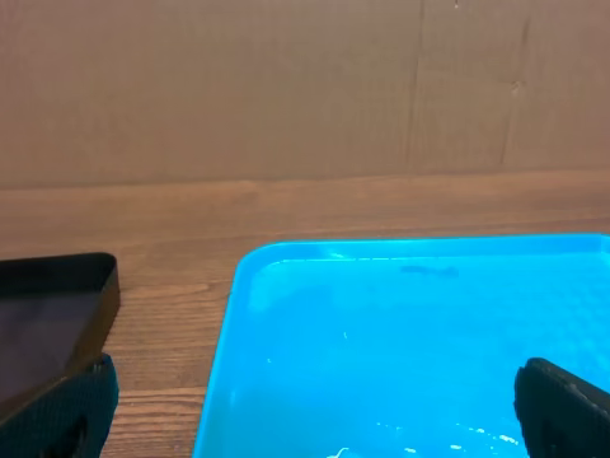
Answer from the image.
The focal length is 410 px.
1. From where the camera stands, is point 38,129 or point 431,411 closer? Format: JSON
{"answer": "point 431,411"}
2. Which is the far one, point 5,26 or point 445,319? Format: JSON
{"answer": "point 5,26"}
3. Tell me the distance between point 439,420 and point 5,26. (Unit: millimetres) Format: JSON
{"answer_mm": 651}
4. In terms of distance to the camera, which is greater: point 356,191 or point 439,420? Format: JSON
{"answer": "point 356,191"}
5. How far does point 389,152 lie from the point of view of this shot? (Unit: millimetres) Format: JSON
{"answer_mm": 611}
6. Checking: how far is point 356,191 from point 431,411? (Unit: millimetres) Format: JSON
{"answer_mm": 348}
